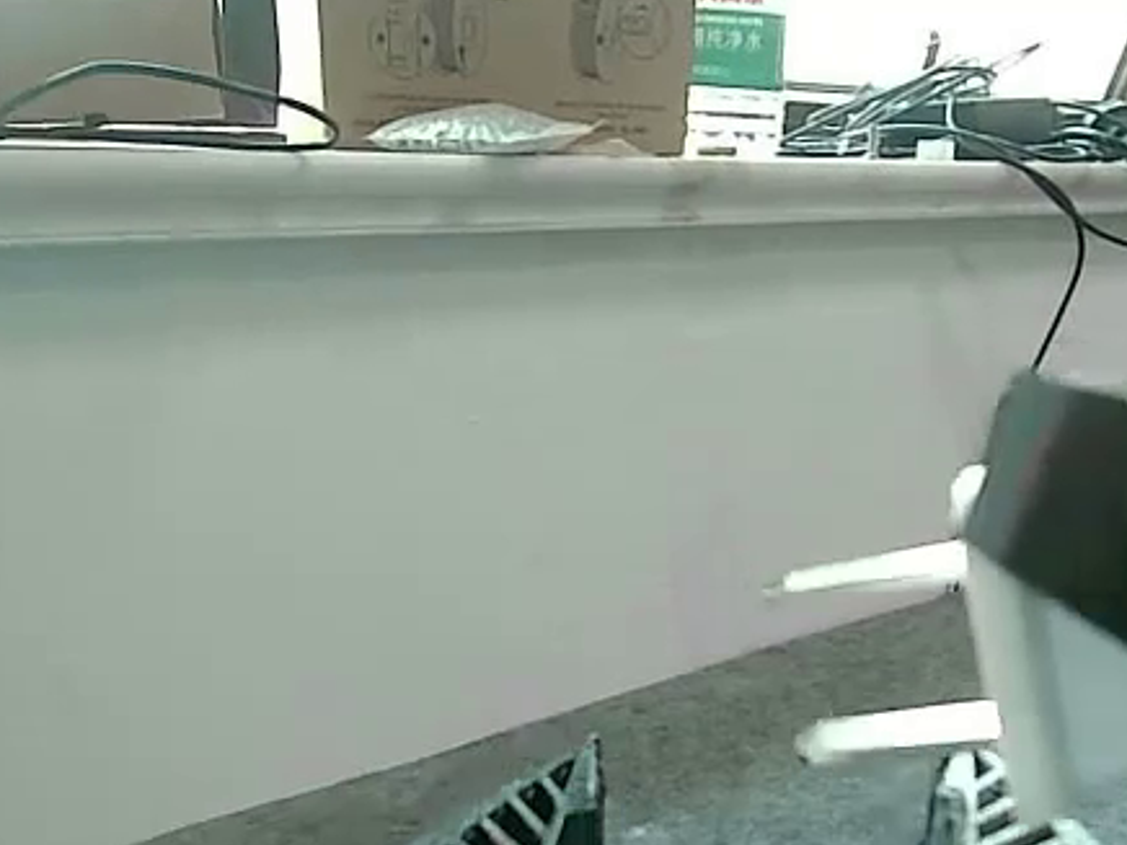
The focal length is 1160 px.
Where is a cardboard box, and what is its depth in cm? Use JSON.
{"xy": [507, 50], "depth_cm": 51.3}
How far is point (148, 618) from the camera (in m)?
0.479
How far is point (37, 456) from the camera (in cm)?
43.7
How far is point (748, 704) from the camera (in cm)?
66.6
